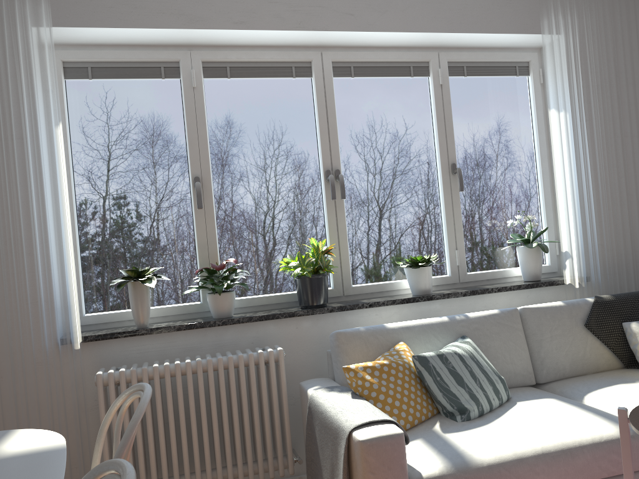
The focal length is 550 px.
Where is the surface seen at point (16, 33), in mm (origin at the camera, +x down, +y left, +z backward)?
(-1010, 1421, -2596)

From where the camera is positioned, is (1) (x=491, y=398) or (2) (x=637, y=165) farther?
(2) (x=637, y=165)

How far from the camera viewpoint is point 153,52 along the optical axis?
302 centimetres

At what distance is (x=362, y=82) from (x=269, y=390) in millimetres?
1897

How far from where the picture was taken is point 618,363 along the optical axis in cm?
297

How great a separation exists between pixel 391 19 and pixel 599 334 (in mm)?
2080

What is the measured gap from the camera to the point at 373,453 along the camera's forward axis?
1855mm

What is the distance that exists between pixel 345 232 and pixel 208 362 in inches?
44.7

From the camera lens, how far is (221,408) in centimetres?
264

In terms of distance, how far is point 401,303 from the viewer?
308cm

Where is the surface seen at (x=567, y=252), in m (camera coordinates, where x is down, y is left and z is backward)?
(0.02, -1.50, -3.34)

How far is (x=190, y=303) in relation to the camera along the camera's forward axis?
304 cm

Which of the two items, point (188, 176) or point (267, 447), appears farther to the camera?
point (188, 176)

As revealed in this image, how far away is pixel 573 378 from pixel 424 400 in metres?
0.98

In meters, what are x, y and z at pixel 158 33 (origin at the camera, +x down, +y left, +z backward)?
(-1.12, 0.84, -2.88)

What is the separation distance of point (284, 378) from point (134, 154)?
146 centimetres

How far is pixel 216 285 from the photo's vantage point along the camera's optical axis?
2798 millimetres

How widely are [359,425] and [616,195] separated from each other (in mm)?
2438

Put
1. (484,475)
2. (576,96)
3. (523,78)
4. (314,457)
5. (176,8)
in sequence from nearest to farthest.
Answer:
1. (484,475)
2. (314,457)
3. (176,8)
4. (576,96)
5. (523,78)

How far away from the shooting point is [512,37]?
3.40 m

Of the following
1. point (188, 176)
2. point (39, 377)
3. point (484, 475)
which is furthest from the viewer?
point (188, 176)

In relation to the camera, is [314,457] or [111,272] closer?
[314,457]

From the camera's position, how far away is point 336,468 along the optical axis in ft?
6.83
